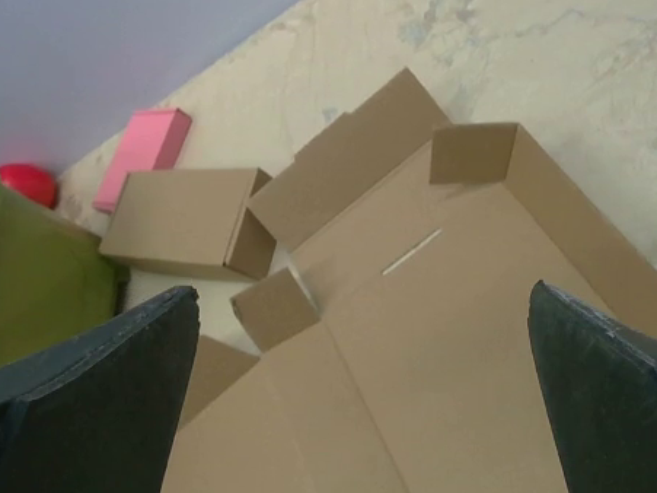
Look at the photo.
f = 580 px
Of the cardboard at [385, 436] and the box at [181, 222], the shallower in depth is the cardboard.
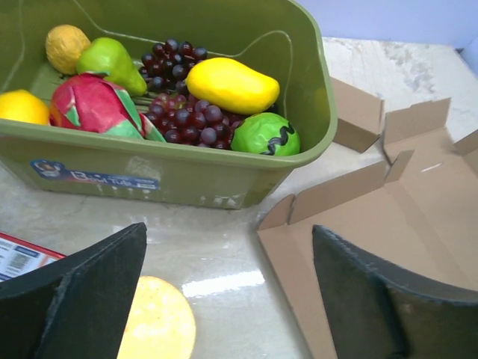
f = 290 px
Of the green ball at [266, 134] and the cardboard at [359, 108], the shallower in depth is the green ball.
